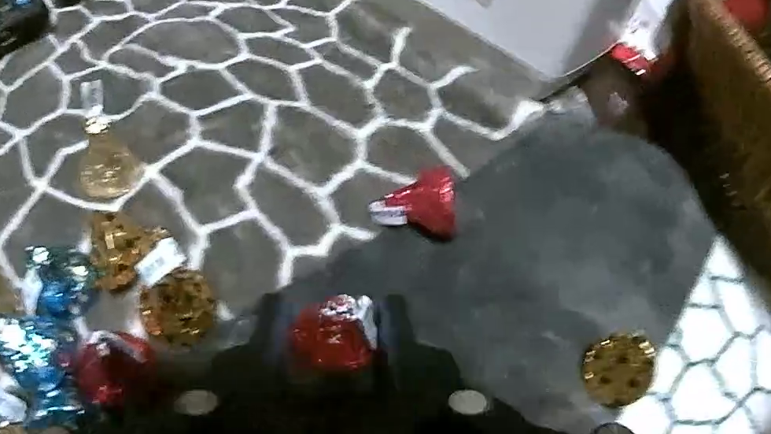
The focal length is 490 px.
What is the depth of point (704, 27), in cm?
17.0
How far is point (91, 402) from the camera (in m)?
0.09
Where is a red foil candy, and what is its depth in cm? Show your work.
Position in the image: (426, 205)
Edges: (373, 202), (454, 202)
Size in pixels = 454 − 373 = 81 px
Real size ≈ 2.4 cm
Depth = focal length × real size ÷ size in pixels = 490 × 2.4 ÷ 81 = 14.5 cm
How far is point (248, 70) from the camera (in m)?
0.19
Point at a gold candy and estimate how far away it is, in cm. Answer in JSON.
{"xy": [619, 365], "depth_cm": 11.3}
